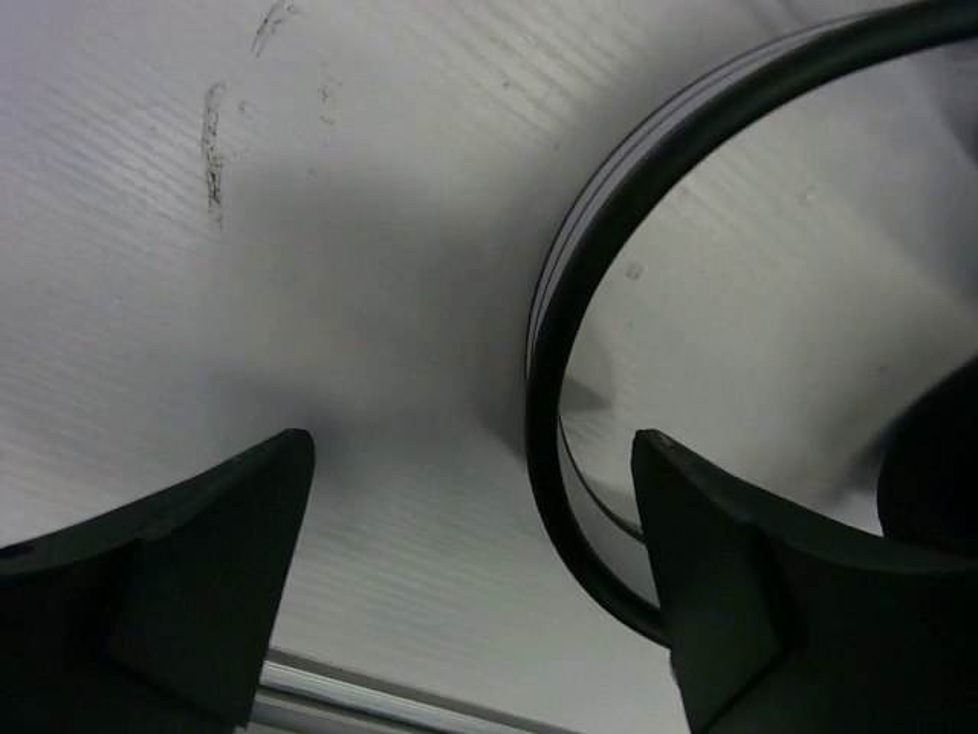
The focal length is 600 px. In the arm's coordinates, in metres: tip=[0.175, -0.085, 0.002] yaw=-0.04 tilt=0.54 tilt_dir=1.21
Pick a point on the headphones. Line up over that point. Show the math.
Headphones: pixel (945, 427)
Going straight down, the gripper lands at: (462, 417)
Offset right in the picture ≈ 0.144 m
Offset up in the picture ≈ -0.010 m
Picture right, in the arm's axes = (cos(yaw), sin(yaw)) = (cos(-0.04), sin(-0.04)) = (0.999, -0.040)
Picture up, in the arm's axes = (-sin(yaw), cos(yaw)) = (0.040, 0.999)
Move = offset right × picture right + offset up × picture up = 0.144 × (0.999, -0.040) + (-0.010) × (0.040, 0.999) = (0.143, -0.016) m
Target = tip + move = (0.175, -0.085) + (0.143, -0.016) = (0.318, -0.101) m
Length of the move = √(0.143² + (-0.016)²) = 0.144 m
Lined up before moving (within 0.02 m)? 0.144 ≥ 0.02, so no
